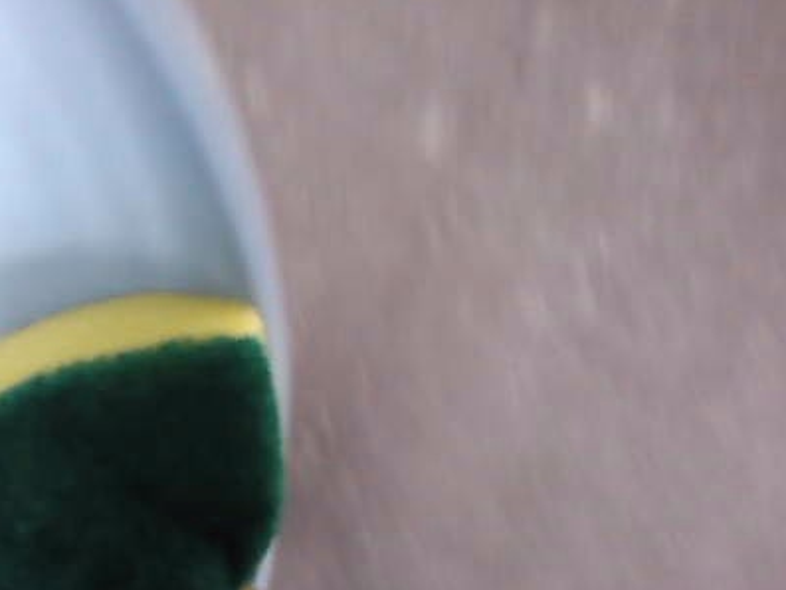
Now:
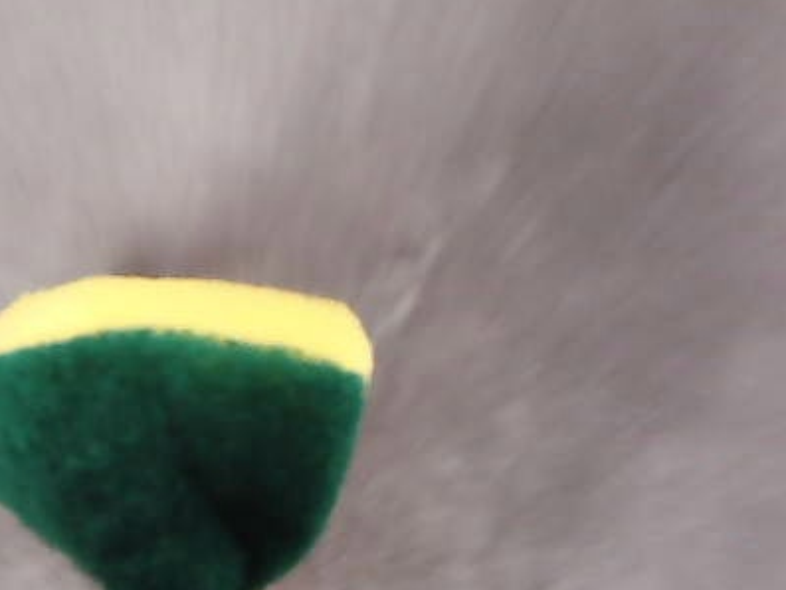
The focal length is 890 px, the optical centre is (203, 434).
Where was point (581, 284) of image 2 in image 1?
[387, 467]
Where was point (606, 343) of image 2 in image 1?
[400, 503]
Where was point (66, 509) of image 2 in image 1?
moved
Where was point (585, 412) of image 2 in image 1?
[388, 542]
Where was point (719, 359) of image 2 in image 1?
[460, 521]
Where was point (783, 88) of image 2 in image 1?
[493, 375]
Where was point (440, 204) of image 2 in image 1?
[312, 409]
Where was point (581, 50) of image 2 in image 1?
[389, 337]
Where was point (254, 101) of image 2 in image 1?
hidden
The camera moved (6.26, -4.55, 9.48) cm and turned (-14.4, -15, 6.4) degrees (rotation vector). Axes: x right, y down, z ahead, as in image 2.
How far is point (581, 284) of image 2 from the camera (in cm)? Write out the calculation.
In image 1: (387, 467)
Lens distortion: small
Corrected for the turn = (387, 467) rotated by (14.4, 15, -6.4) degrees = (650, 193)
Parallax in y = 193 - 284 = -91 px
Pixels from centre = 193 - 434 = -241 px
Depth = (focal length × move down - pixels from centre × move ahead) / parallax = (890 × (-4.55) - (-241) × 9.48) / (-91) = (-4049.5 - (-2284.68)) / (-91) = -1764.82 / (-91) = 19.4 cm
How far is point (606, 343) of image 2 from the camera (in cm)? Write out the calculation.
In image 1: (400, 503)
Lens distortion: small
Corrected for the turn = (400, 503) rotated by (14.4, 15, -6.4) degrees = (666, 233)
Parallax in y = 233 - 343 = -110 px
Pixels from centre = 233 - 434 = -201 px
Depth = (focal length × move down - pixels from centre × move ahead) / parallax = (890 × (-4.55) - (-201) × 9.48) / (-110) = (-4049.5 - (-1905.48)) / (-110) = -2144.02 / (-110) = 19.5 cm
